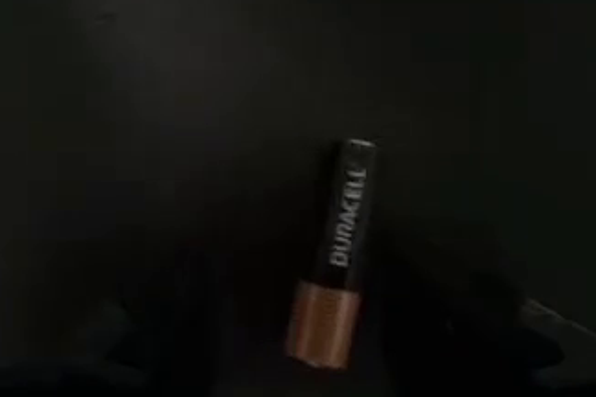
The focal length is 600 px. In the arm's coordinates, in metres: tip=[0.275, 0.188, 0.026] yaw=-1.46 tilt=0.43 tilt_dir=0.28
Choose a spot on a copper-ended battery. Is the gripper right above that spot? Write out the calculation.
Copper-ended battery: at (332, 278)
Spot straight below the gripper: (295, 218)
Error right in the picture ≈ 0.009 m
Error up in the picture ≈ -0.014 m
Picture right, in the arm's axes = (cos(yaw), sin(yaw)) = (cos(-1.46), sin(-1.46)) = (0.111, -0.994)
Picture up, in the arm's axes = (-sin(yaw), cos(yaw)) = (0.994, 0.111)
Move = error right × picture right + error up × picture up = 0.009 × (0.111, -0.994) + (-0.014) × (0.994, 0.111) = (-0.013, -0.010) m
Goal = tip + move = (0.275, 0.188) + (-0.013, -0.010) = (0.262, 0.178) m
Distance to move = √((-0.013)² + (-0.010)²) = 0.016 m
Lined up (within 0.02 m)? 0.016 < 0.02, so yes
